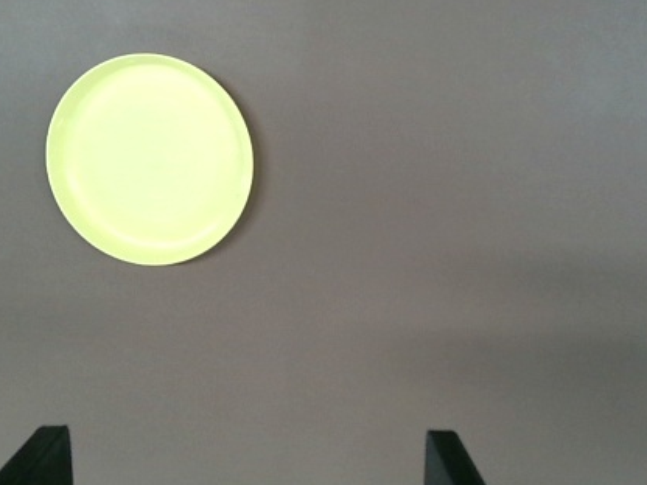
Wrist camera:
The 3D distance between pixel <495, 59> and pixel <526, 317> comes to 229 millimetres.
Seen from the camera, pixel <559, 418> lies at a depth of 568 millimetres.
As far as I can tell, pixel <495, 59> is 509 millimetres from the camera.
The distance between the camera and pixel <526, 317> comes out to 551 millimetres.
The segment joining pixel <53, 137> and pixel <356, 481> has a length of 427 millimetres.
The distance separating pixel <22, 255> and pixel <479, 31> is roughly 460 millimetres.
